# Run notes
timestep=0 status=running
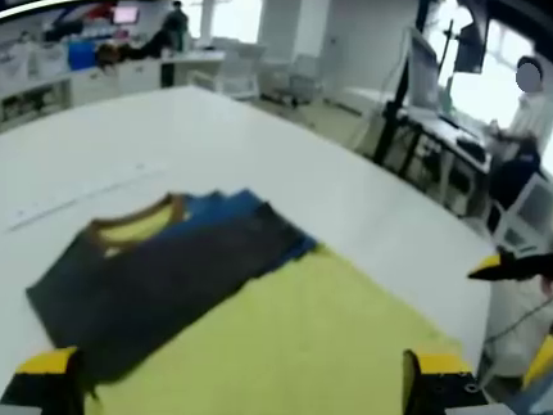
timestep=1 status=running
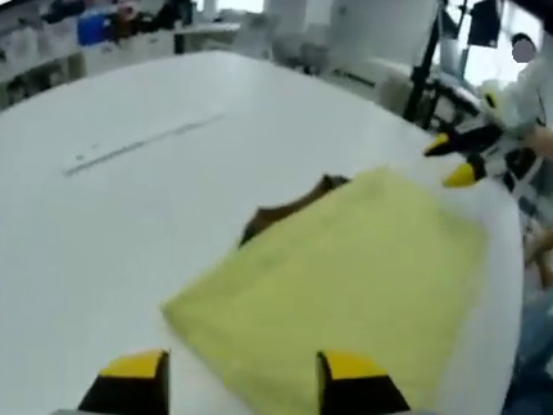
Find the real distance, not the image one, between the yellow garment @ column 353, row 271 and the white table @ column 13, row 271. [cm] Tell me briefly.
I'd say 33.9 cm.
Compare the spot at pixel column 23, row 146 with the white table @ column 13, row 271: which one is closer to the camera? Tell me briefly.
That would be the white table @ column 13, row 271.
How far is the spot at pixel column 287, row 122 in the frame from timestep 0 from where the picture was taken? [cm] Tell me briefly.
Roughly 79.3 cm.
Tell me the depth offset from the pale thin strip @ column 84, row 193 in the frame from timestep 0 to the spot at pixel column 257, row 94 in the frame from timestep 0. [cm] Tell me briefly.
Roughly 200.9 cm farther from the camera.
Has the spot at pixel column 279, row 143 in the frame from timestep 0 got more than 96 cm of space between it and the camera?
No.
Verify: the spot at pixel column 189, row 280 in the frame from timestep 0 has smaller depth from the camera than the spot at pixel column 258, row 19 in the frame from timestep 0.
Yes.
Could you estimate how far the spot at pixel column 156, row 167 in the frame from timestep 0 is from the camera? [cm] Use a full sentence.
The spot at pixel column 156, row 167 in the frame from timestep 0 sits about 45.0 cm away.
